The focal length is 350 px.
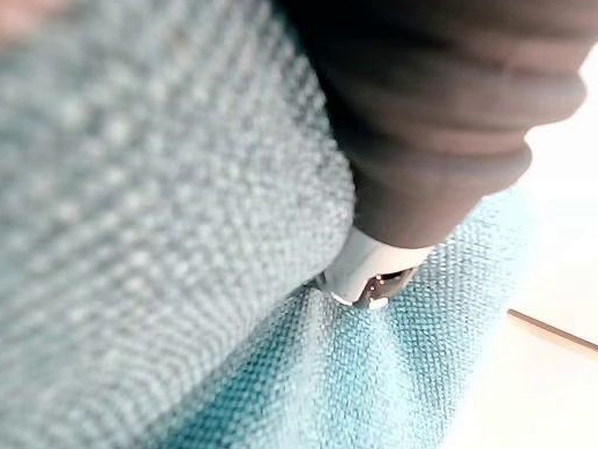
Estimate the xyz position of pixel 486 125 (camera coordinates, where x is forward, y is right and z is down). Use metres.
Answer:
(0.059, 0.032, -0.017)

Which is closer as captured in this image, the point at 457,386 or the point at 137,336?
the point at 137,336

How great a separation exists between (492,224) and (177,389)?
0.099 meters

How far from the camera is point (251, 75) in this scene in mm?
60

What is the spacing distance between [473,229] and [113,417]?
0.105 meters

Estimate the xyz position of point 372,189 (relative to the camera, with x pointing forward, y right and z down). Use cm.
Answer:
(7.2, 1.5, -0.7)

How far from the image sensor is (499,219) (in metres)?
0.106

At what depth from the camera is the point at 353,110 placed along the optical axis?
0.207 feet

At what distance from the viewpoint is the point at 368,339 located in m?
0.106

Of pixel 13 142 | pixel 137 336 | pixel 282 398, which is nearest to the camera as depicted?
pixel 13 142

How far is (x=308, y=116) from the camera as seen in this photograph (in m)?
0.066

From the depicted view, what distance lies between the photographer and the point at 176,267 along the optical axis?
0.223 ft

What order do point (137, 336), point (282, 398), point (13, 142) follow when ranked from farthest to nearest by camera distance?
1. point (282, 398)
2. point (137, 336)
3. point (13, 142)

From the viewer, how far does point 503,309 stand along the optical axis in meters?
0.111

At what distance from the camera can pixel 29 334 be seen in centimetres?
6.2

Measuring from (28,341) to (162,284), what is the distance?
2.3cm

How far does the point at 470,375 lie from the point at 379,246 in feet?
0.181

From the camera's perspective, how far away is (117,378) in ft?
0.247

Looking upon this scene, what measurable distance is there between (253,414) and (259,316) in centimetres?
2.7

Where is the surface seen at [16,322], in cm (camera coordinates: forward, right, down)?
(6.0, -4.7, 1.6)

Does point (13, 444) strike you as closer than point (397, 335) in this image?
Yes
